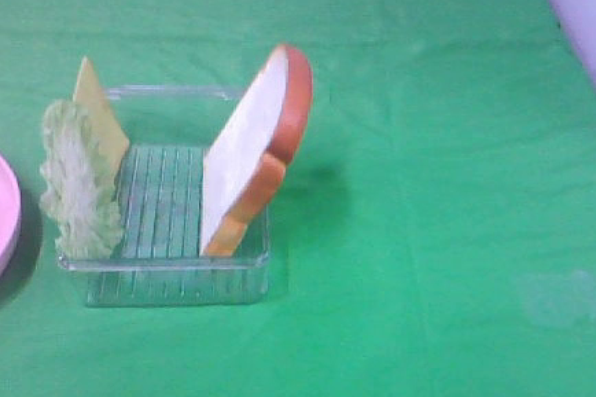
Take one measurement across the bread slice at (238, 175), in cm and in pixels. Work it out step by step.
True span ≈ 13.9 cm
Endpoints: (200, 236), (310, 65)
Span in the image = √((310 − 200)² + (236 − 65)²) = 203 px
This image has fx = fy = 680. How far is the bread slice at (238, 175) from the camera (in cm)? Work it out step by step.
Depth = focal length × true span ÷ span in the image = 680 × 13.9 ÷ 203 = 46.6 cm
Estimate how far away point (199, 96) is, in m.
0.56
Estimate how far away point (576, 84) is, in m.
0.67
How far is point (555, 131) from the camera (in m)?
0.62
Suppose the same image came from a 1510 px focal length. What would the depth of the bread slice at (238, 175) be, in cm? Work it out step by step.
Depth = focal length × true span ÷ span in the image = 1510 × 13.9 ÷ 203 = 103.4 cm
